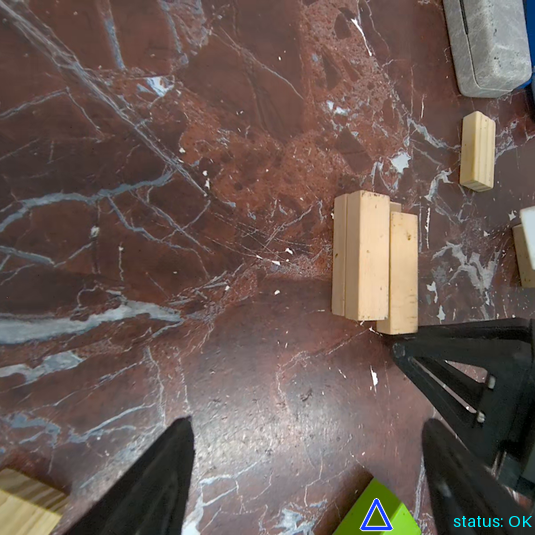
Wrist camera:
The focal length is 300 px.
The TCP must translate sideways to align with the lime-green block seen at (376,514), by 4 cm to the right.
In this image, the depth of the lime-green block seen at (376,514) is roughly 20 cm.
